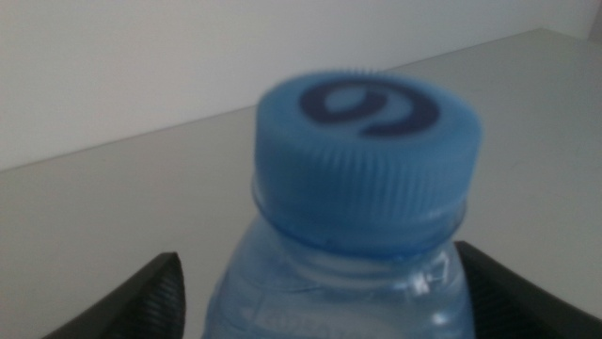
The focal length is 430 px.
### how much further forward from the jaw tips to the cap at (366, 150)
Approximately 232 mm.

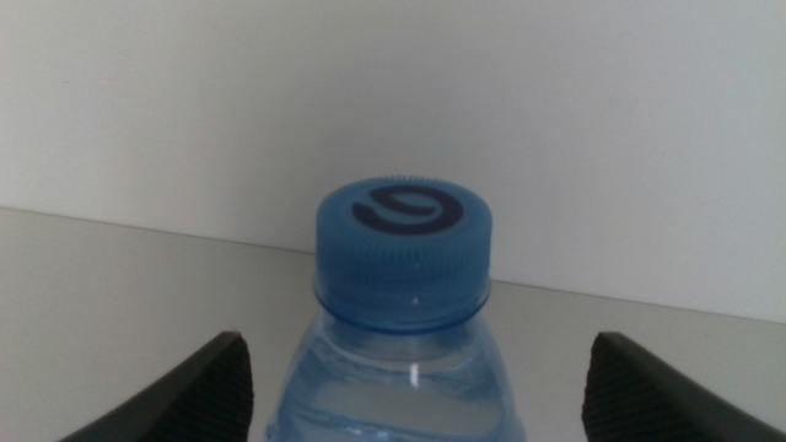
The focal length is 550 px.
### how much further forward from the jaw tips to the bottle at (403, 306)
Approximately 199 mm.

